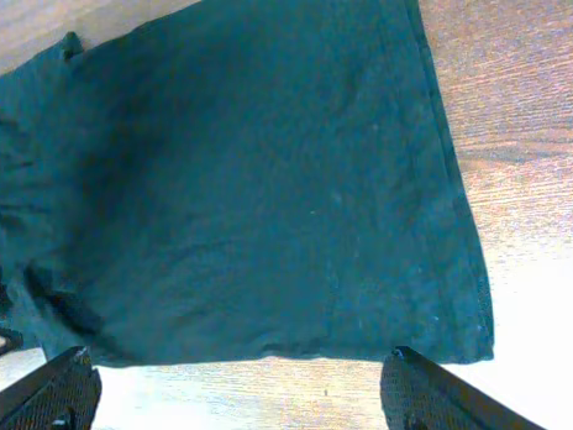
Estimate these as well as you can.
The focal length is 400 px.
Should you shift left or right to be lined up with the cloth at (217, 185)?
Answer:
That's left.
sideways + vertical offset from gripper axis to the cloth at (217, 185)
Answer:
The gripper should go 2.1 centimetres left and 6.3 centimetres down.
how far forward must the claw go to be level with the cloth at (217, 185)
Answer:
Roughly 30.7 centimetres.
